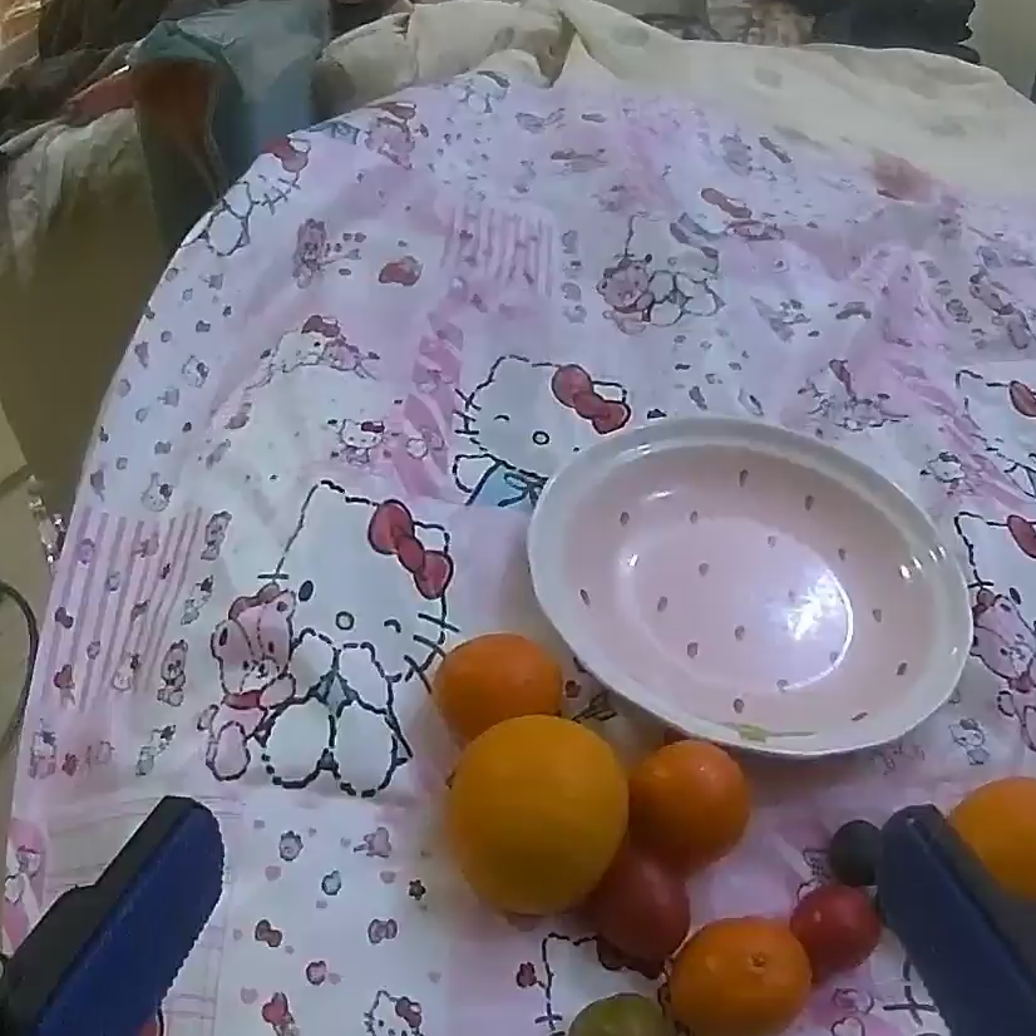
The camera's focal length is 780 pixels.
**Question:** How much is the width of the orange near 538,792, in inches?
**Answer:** 2.1 inches.

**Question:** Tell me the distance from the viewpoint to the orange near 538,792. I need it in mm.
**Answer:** 215 millimetres.

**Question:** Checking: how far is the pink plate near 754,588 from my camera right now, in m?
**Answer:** 0.347 metres.

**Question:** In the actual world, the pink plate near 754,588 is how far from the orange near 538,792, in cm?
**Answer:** 17.4 centimetres.

